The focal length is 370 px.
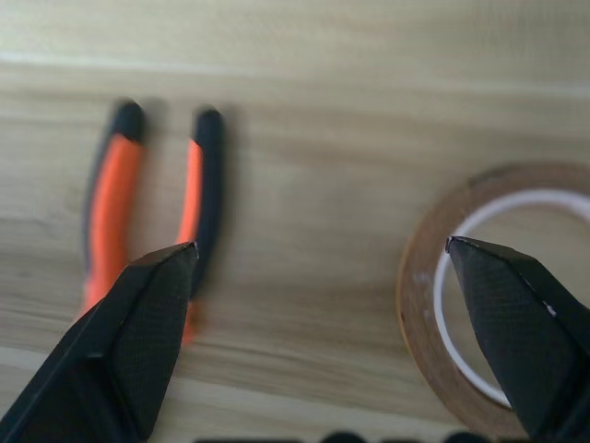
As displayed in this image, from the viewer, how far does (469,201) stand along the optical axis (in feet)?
0.481

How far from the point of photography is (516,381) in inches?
2.94

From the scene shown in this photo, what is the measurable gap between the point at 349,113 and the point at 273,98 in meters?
0.035

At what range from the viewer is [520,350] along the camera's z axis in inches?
2.89

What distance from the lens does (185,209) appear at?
14.5 cm

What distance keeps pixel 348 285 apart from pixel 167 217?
8.2cm

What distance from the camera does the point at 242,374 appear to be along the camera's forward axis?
0.479 ft

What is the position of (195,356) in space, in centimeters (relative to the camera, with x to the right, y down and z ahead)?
(-3.8, 5.5, 14.7)

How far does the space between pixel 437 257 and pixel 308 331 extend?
60 millimetres

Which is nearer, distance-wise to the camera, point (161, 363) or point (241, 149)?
point (161, 363)

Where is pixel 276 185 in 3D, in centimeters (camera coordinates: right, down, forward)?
(-0.6, -1.5, 15.5)

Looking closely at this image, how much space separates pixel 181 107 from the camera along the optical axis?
0.539 feet

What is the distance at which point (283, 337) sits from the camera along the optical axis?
0.147m

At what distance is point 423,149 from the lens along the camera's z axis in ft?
0.506

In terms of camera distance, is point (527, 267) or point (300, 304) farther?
point (300, 304)

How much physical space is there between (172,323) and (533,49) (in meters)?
0.185

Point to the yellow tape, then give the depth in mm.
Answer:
(426, 305), 142 mm
